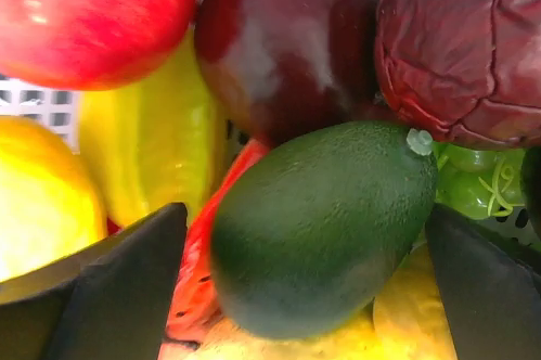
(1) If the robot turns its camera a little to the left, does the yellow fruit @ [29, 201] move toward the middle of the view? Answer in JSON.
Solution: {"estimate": "yes"}
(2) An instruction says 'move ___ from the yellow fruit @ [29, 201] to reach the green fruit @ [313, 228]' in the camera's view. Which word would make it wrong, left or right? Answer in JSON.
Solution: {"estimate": "left"}
